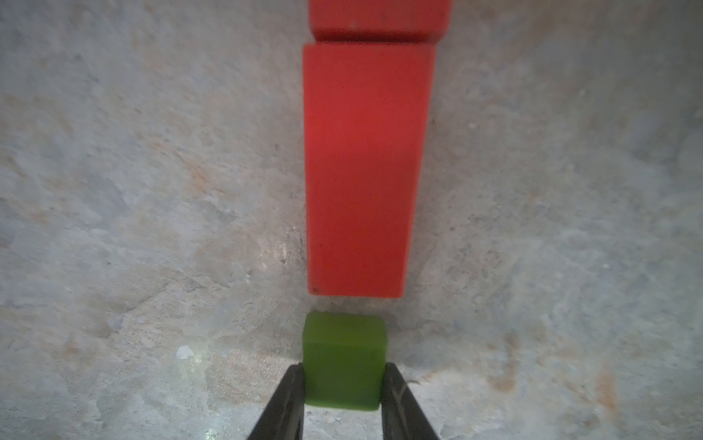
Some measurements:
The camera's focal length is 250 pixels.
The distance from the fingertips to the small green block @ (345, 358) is 13 mm.
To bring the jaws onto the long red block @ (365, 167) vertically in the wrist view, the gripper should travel 73 mm up.
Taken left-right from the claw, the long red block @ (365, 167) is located 5 mm right.
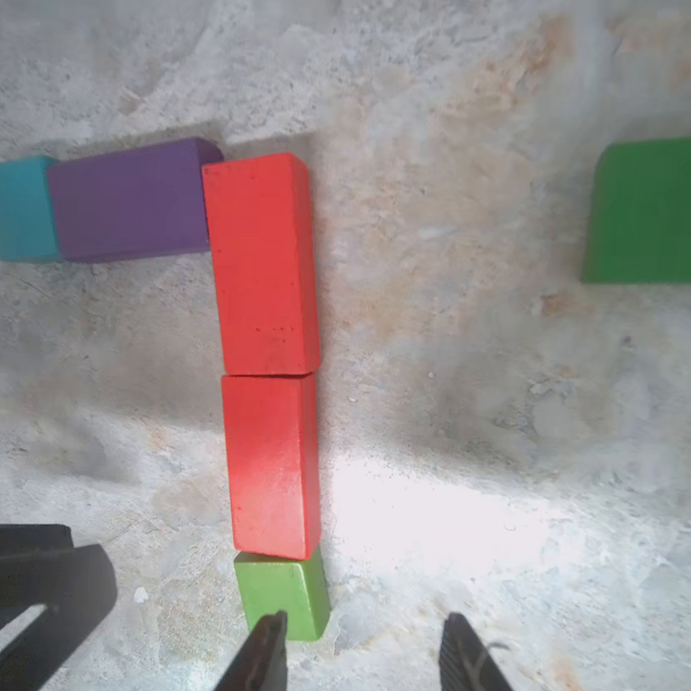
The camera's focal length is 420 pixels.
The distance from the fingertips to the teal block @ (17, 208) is 174 mm.
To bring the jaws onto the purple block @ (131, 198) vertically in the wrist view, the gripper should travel 79 mm up.
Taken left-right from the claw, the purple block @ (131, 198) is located 76 mm left.
